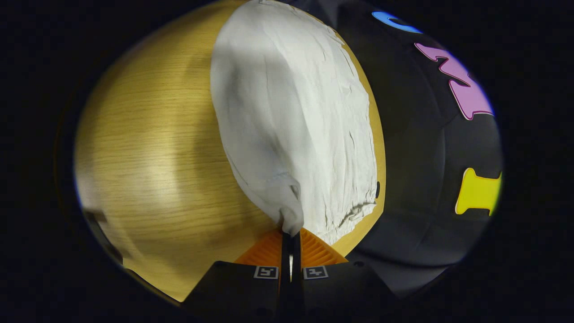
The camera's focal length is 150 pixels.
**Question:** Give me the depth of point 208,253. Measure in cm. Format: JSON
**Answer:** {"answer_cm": 8.2}

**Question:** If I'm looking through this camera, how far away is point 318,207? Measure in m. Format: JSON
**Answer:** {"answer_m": 0.151}

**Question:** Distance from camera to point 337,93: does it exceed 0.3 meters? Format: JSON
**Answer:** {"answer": false}

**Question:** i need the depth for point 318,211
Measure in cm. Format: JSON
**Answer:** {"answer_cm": 15.1}

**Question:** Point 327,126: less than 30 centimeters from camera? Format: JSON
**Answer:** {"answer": true}

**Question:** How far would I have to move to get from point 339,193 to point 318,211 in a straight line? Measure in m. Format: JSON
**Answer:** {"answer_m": 0.049}

